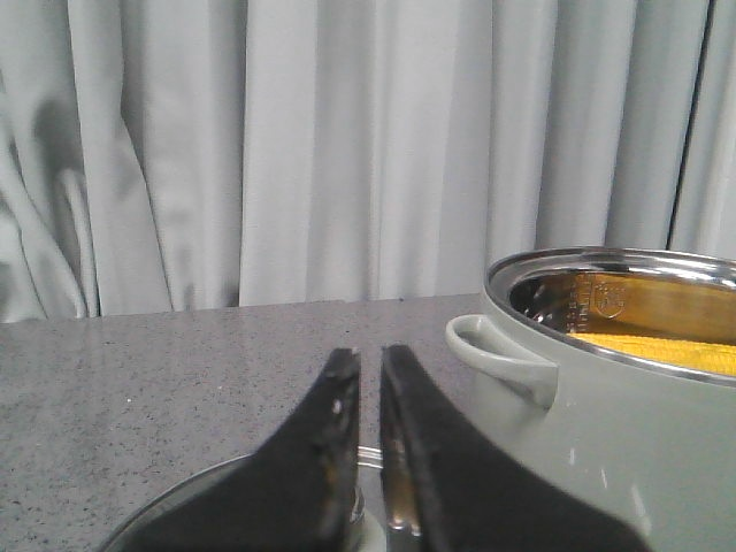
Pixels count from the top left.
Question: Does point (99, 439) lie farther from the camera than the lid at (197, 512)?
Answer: Yes

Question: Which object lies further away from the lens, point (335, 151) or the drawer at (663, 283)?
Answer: I can't find the drawer in this picture.

